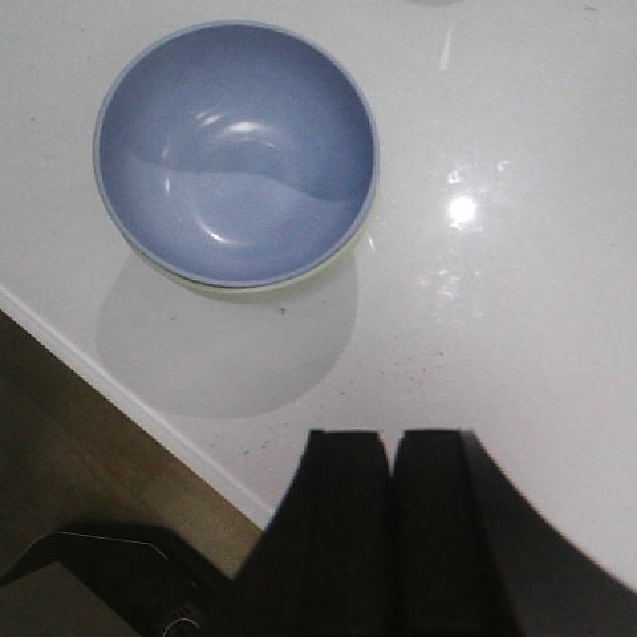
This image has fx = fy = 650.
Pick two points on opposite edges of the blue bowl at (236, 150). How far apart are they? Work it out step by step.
True size ≈ 13.5 cm
Edges: (94, 154), (377, 154)
Apparent size = 377 - 94 = 283 px
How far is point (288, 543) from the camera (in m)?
0.08
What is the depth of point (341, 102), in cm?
34.1
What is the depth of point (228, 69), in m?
0.35
